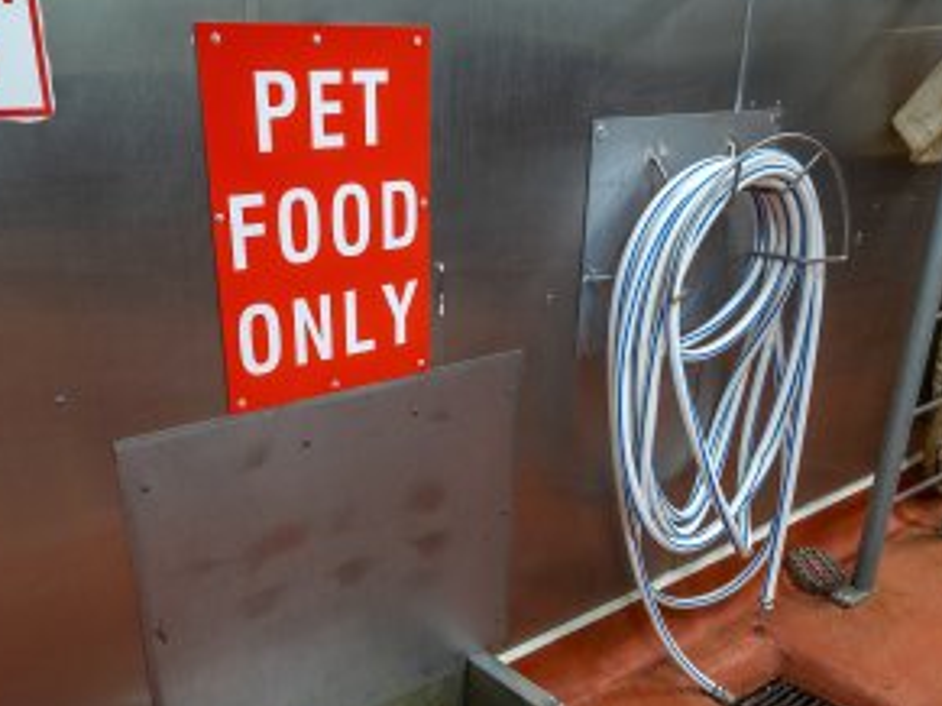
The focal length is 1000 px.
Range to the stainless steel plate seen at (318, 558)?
143 centimetres
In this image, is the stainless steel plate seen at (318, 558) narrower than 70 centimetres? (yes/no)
yes
